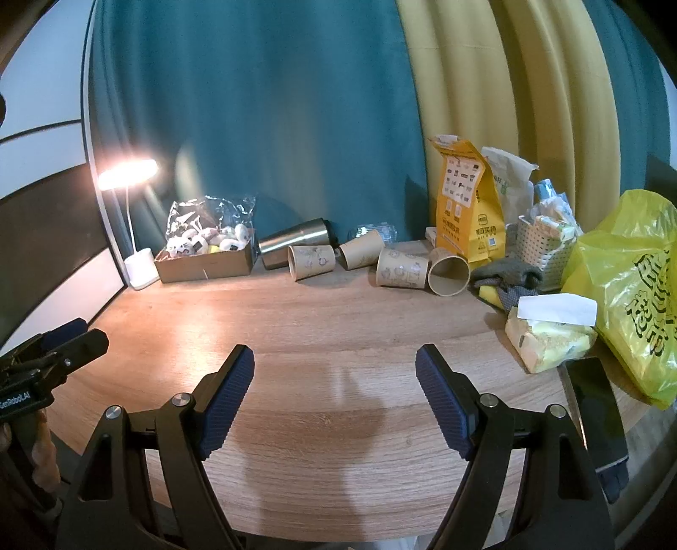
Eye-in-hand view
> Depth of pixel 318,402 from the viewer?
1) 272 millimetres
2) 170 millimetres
1
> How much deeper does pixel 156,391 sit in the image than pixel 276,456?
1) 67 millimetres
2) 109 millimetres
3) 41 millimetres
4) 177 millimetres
1
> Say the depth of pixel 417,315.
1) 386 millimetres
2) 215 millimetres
1
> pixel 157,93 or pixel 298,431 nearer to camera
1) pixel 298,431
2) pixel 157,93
1
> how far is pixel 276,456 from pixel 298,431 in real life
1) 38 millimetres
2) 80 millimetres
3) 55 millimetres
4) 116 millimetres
1
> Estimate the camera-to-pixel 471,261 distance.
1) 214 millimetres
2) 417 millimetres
2
